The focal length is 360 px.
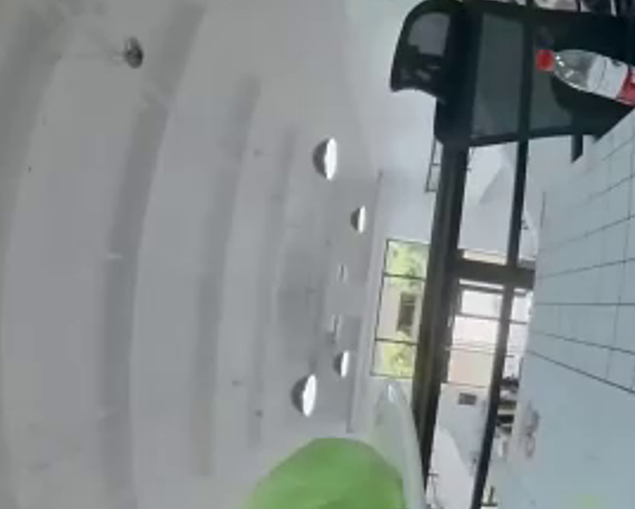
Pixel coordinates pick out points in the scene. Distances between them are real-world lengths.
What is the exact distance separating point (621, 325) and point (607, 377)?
3.34 inches

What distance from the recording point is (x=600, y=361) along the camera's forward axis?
1.364 ft

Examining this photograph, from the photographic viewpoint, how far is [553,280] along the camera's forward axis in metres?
0.655

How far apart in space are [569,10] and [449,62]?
0.383 metres

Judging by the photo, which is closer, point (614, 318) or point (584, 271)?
point (614, 318)

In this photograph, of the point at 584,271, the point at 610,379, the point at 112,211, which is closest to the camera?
the point at 610,379

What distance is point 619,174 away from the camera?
0.440 m

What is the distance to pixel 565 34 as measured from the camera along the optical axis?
0.734m

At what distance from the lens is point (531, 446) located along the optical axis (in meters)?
0.597

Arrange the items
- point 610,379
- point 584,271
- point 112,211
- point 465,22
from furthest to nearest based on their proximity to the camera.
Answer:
point 112,211 > point 465,22 > point 584,271 > point 610,379

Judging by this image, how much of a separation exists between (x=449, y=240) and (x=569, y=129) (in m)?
0.409

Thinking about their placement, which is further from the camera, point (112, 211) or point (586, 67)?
point (112, 211)

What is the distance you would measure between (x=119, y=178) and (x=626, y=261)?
354.5cm

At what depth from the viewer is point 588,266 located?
0.507 meters

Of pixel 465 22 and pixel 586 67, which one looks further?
pixel 465 22

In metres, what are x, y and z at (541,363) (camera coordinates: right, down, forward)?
(0.474, 0.225, 0.638)

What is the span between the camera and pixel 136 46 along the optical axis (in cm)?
213.7

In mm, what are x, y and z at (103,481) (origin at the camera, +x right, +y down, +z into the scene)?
(-2002, 1829, 2684)

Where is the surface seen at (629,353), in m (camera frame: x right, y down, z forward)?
(0.414, 0.120, 0.348)

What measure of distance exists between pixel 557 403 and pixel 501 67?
80.9 centimetres

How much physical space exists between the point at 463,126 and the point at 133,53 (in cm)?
221.7

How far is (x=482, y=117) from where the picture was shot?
78.3 centimetres

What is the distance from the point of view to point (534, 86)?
739mm
